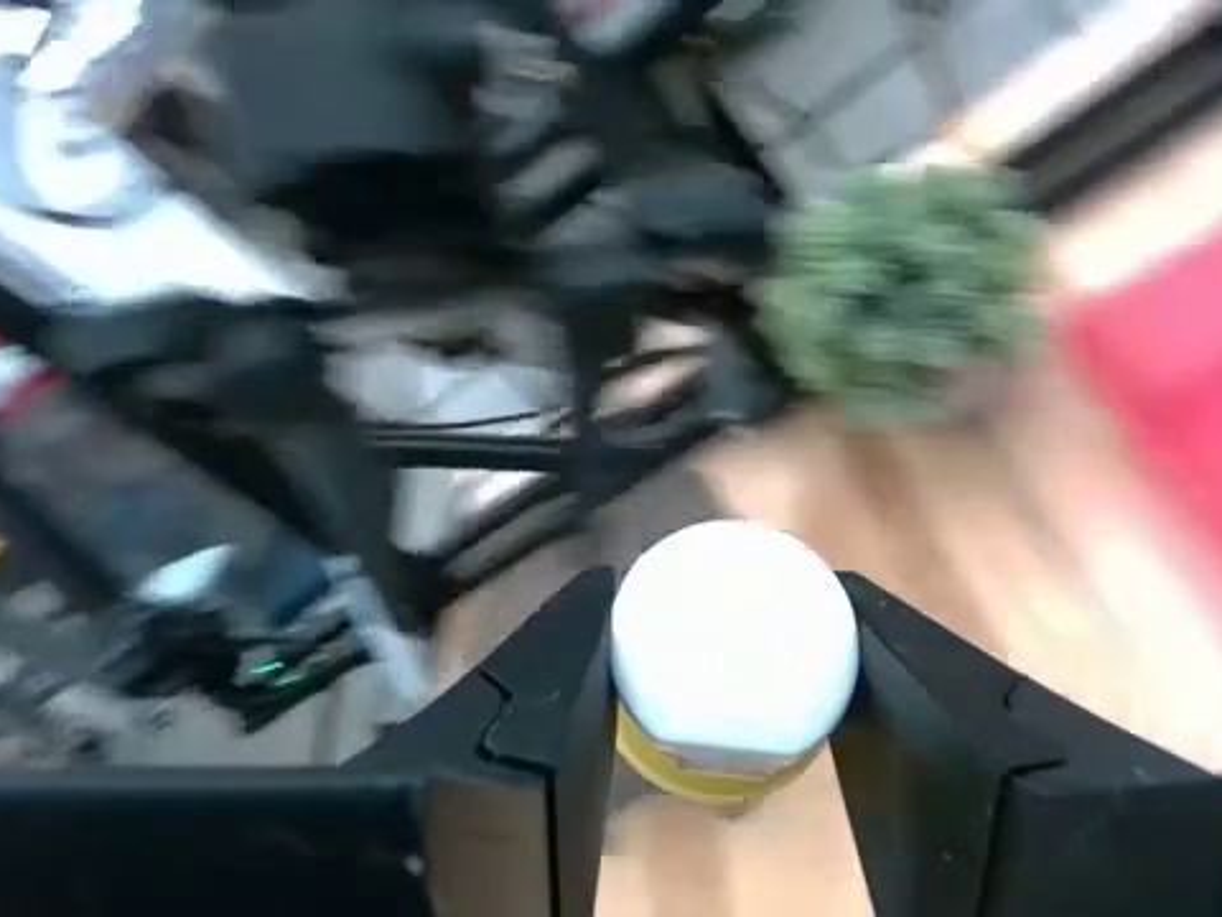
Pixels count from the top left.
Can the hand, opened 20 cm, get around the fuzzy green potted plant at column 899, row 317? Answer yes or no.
Yes
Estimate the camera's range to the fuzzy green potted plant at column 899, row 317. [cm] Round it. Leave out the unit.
41
